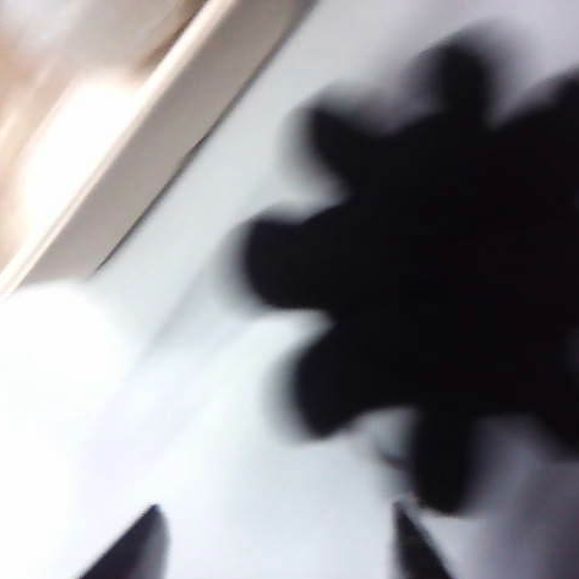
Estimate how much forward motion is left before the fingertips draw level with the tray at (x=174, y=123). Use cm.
9.9 centimetres
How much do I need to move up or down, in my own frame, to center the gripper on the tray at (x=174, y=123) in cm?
3.9 centimetres up
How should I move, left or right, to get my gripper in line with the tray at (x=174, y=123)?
left
